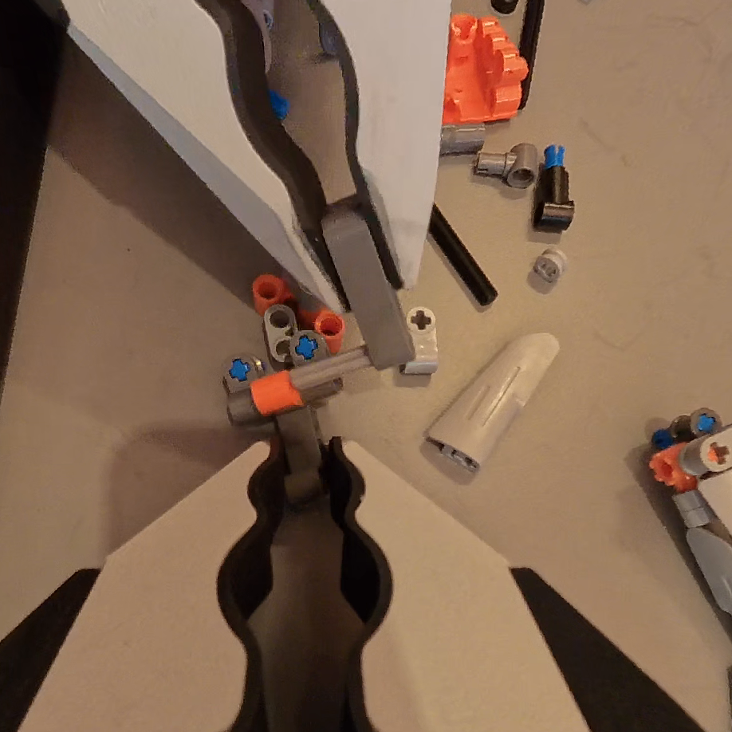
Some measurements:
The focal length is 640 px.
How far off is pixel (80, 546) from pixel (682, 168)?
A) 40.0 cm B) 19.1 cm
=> B
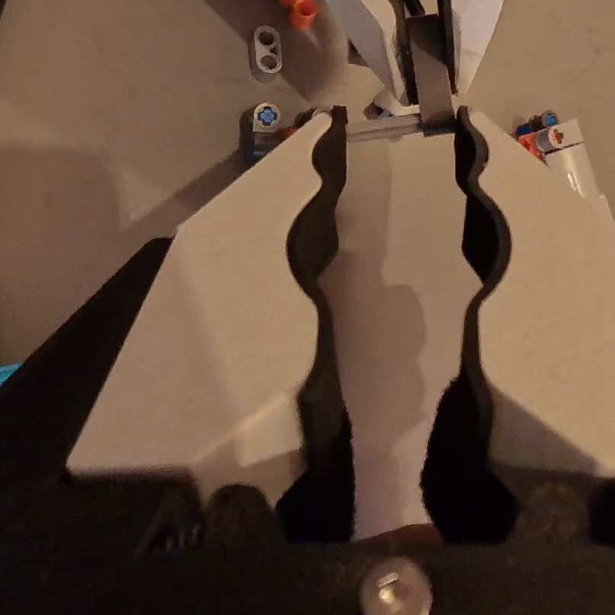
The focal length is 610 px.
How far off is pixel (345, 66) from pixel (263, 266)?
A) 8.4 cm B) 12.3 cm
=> B
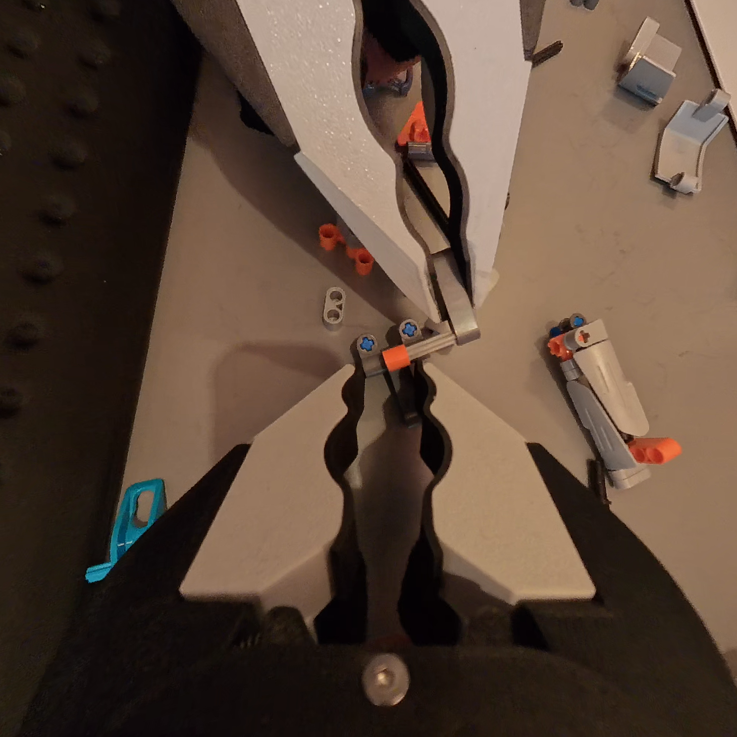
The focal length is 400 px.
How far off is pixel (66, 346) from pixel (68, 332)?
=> 0.5 cm.
